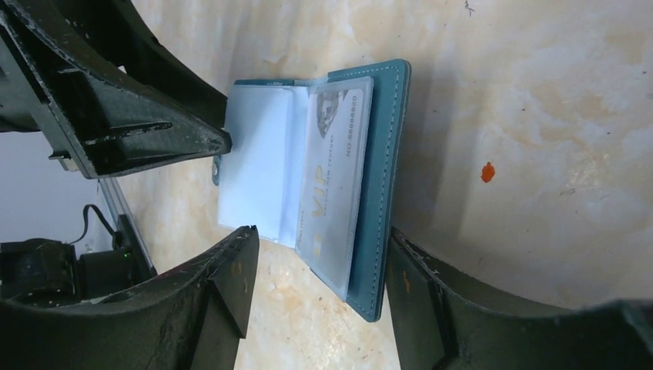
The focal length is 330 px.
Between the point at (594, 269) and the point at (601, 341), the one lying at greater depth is the point at (594, 269).
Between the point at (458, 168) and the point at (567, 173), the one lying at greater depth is the point at (458, 168).
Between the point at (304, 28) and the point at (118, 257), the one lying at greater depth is the point at (118, 257).
